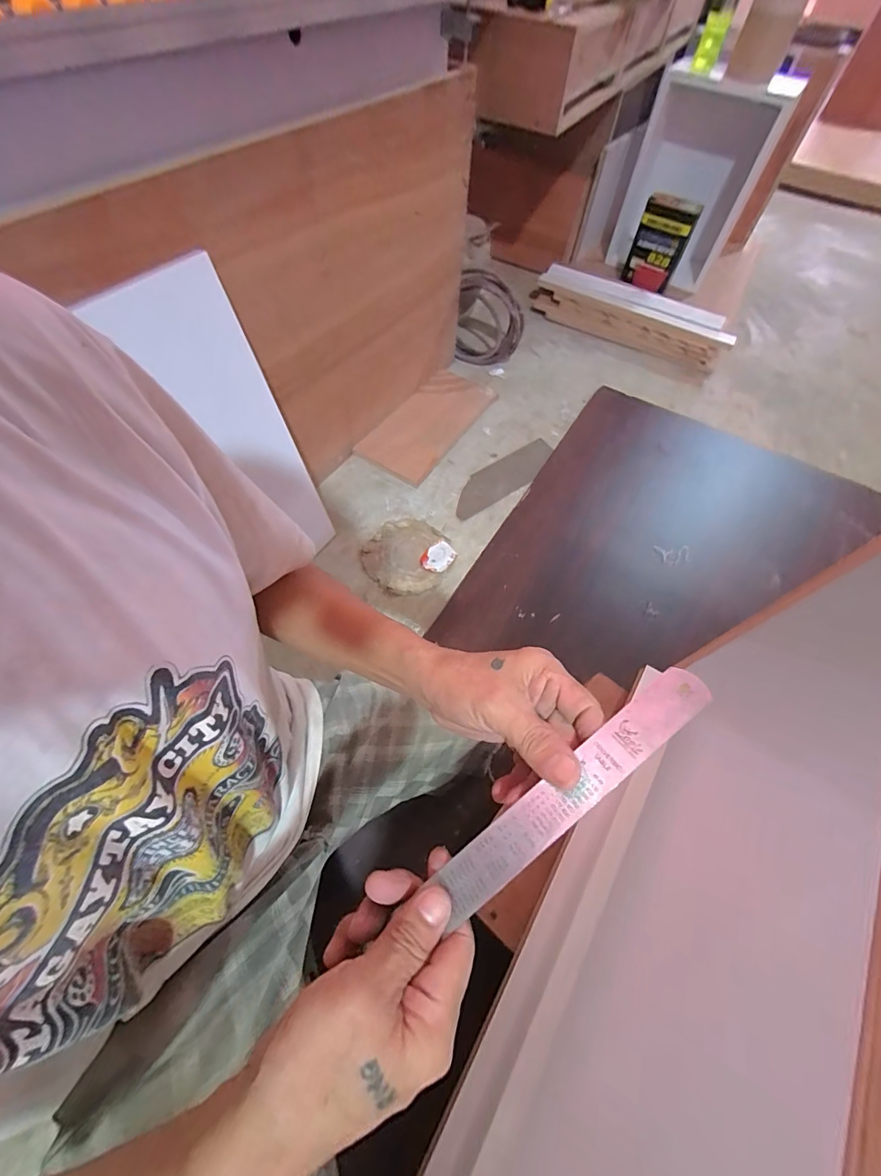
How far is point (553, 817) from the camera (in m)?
0.241
